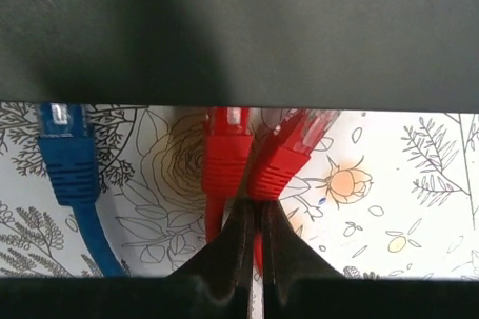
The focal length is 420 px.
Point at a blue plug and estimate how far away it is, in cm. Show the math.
Location: (63, 148)
Edge pixels: (43, 156), (95, 151)
Apparent span = √((95 - 43)² + (156 - 151)²) = 52 px
Physical span ≈ 1.4 cm
Depth = focal length · physical span / apparent span = 420 · 1.4 / 52 = 11.3 cm
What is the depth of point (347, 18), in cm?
9.9
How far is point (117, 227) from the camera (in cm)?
14.3
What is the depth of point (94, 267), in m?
0.148
